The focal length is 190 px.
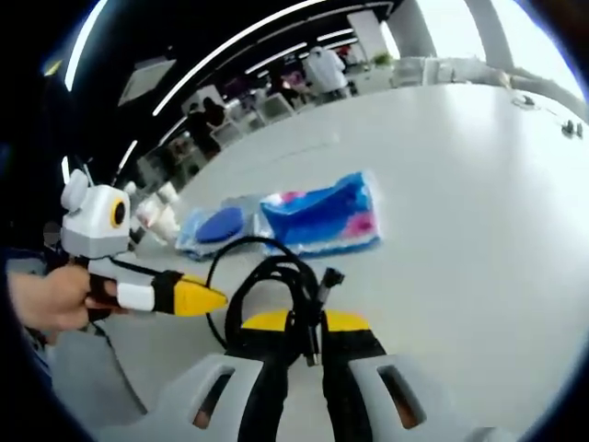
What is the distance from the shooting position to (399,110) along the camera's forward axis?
1.368ft

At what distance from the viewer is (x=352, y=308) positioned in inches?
5.47

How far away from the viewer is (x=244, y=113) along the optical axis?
3037 millimetres

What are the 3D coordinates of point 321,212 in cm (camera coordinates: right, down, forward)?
(2.0, -1.3, 21.1)

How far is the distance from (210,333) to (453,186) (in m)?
0.319

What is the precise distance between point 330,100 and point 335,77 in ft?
1.205

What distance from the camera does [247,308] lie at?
178mm

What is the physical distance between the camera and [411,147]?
0.265 m

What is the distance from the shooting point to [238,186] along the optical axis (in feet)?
1.436

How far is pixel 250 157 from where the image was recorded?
604 millimetres

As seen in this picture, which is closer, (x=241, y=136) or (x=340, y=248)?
(x=340, y=248)

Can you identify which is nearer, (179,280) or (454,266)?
(454,266)

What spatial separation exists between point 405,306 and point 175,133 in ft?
16.999

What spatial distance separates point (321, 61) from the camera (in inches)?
74.01

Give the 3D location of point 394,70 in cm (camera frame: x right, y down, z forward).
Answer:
(133.5, -226.6, 195.6)

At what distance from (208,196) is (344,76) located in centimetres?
282.2

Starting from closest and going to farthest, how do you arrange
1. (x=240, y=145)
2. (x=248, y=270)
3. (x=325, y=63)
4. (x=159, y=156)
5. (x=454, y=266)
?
(x=454, y=266) < (x=248, y=270) < (x=240, y=145) < (x=325, y=63) < (x=159, y=156)

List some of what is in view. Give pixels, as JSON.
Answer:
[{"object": "single cable", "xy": [267, 295]}]
